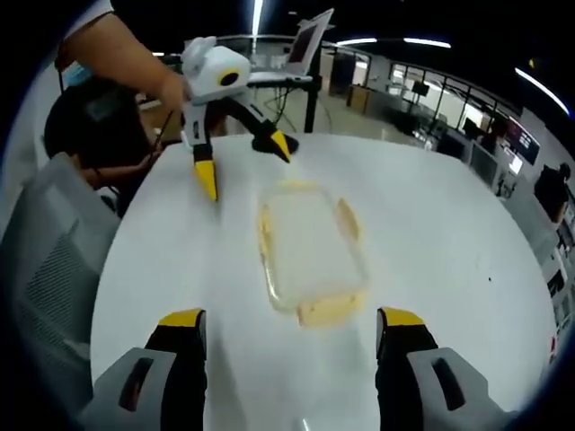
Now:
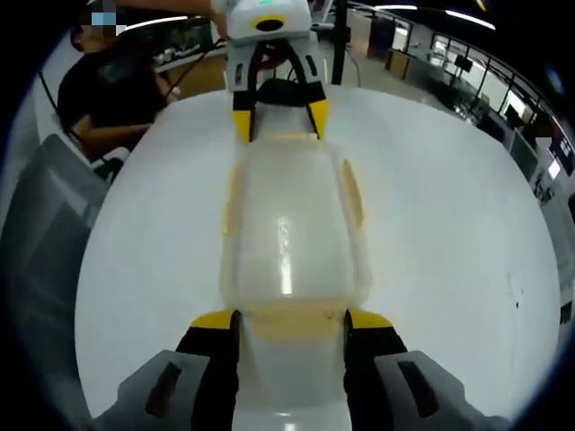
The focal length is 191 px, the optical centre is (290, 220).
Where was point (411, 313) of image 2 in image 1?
[404, 293]
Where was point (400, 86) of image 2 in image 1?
[361, 121]
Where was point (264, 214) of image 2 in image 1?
[288, 241]
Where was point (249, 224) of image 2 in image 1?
[278, 249]
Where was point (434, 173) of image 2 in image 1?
[400, 199]
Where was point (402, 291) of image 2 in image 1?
[394, 279]
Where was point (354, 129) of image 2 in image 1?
[336, 174]
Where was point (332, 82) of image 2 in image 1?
[305, 130]
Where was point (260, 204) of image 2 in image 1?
[283, 234]
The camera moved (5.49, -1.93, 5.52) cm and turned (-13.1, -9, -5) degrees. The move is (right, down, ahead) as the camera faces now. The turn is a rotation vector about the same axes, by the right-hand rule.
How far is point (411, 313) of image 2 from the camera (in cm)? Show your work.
Match in image 1: (404, 293)
Lens distortion: too large to triangulate
Depth ≈ 11.6 cm
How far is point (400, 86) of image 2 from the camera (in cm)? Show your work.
Match in image 1: (361, 121)
Lens distortion: too large to triangulate
Depth ≈ 256.6 cm
